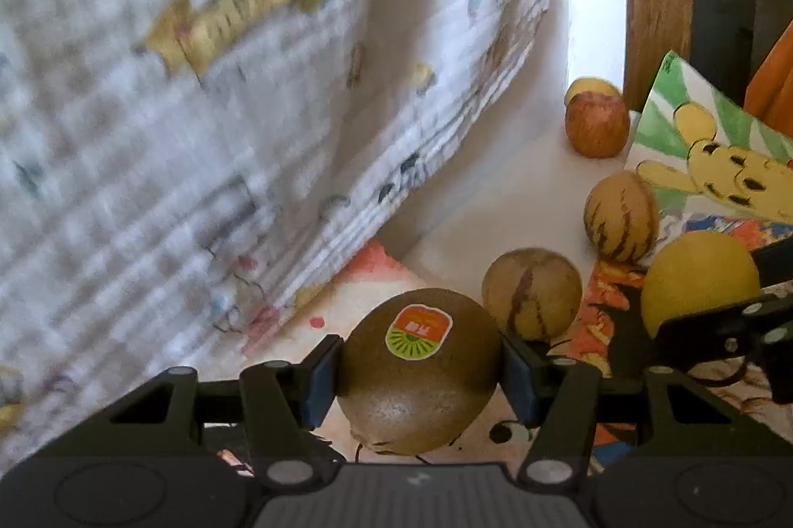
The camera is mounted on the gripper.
Input: Range to the green-and-orange sticker (centimetres)?
Output: That's 13 cm.
Input: camera to the kiwi @ 421,362 distance pls
(Unit: centimetres)
Output: Close to 12 cm.
Input: please estimate depth for the white cartoon-print cloth
(Unit: centimetres)
Output: Roughly 11 cm.
